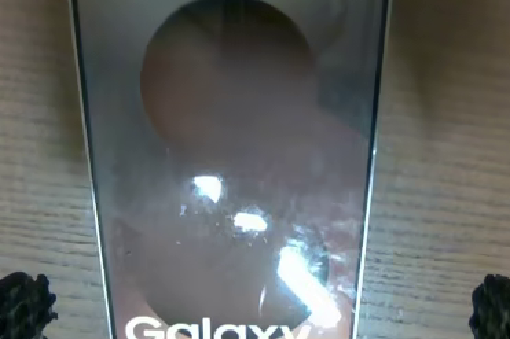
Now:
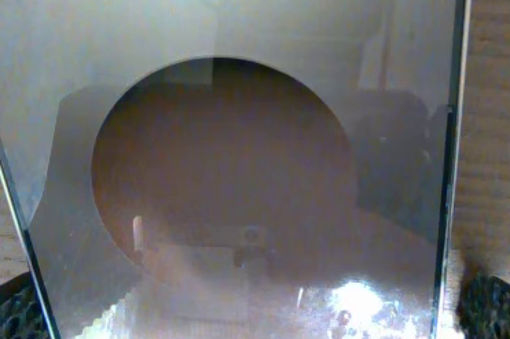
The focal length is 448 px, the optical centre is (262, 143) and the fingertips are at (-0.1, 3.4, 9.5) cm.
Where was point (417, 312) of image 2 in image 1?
[355, 189]
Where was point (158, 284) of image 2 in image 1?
[176, 154]
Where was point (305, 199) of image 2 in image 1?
[285, 103]
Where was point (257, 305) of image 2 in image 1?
[244, 178]
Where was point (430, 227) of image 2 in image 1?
[365, 127]
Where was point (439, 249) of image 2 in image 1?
[370, 143]
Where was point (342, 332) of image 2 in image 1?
[302, 203]
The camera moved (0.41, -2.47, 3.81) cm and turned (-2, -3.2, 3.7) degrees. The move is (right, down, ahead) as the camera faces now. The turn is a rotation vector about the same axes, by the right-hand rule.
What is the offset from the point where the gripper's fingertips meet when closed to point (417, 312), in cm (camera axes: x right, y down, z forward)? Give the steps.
Match in image 1: (355, 189)
Lens distortion: small
Without the rotation = (355, 189) rotated by (2, 3.2, -3.7) degrees = (383, 167)
Parallax in y = 167 - 312 = -145 px
Pixels from centre = 167 - 143 = 24 px
Depth = (focal length · move down - pixels from centre · move ahead) / parallax = (448 · (-2.47) - 24 · 3.81) / (-145) = (-1106.56 - 91.44) / (-145) = -1198 / (-145) = 8.3 cm
Right of the camera = (x - centre x) · depth / focal length = (417 - 262) · 8.3 / 448 = 2.9 cm
Down from the camera = (y - centre y) · depth / focal length = (312 - 143) · 8.3 / 448 = 3.1 cm
Offset = (right, down, depth) - fingertips = (2.9, 3.1, 8.3) - (-0.1, 3.4, 9.5) = (3.0, -0.3, -1.2) cm
Is that point where the fingertips would close? maybe
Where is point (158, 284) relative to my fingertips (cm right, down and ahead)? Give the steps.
Match in image 1: (176, 154)
Lens distortion: small
Without the rotation = (176, 154) rotated by (2, 3.2, -3.7) degrees = (202, 143)
Parallax in y = 143 - 284 = -141 px
Pixels from centre = 143 - 143 = 0 px
Depth = (focal length · move down - pixels from centre · move ahead) / parallax = (448 · (-2.47) - 0 · 3.81) / (-141) = (-1106.56 - 0) / (-141) = -1106.56 / (-141) = 7.8 cm
Right of the camera = (x - centre x) · depth / focal length = (158 - 262) · 7.8 / 448 = -1.8 cm
Down from the camera = (y - centre y) · depth / focal length = (284 - 143) · 7.8 / 448 = 2.5 cm
Offset = (right, down, depth) - fingertips = (-1.8, 2.5, 7.8) - (-0.1, 3.4, 9.5) = (-1.7, -0.9, -1.7) cm
Is that point where the fingertips would close? maybe
